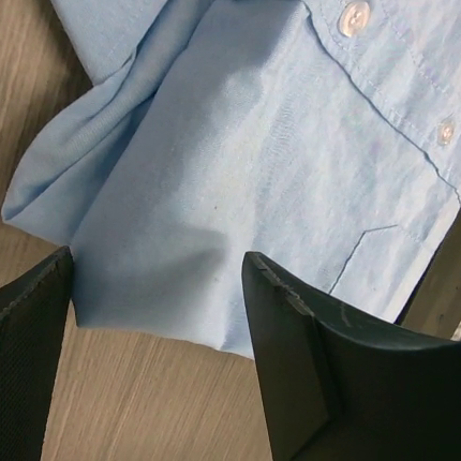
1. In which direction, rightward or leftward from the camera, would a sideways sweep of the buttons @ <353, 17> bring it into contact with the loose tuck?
leftward
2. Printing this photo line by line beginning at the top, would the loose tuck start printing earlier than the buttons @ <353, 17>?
no
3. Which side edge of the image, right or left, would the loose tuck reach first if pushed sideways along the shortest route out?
left
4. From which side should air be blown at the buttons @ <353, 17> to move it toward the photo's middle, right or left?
right
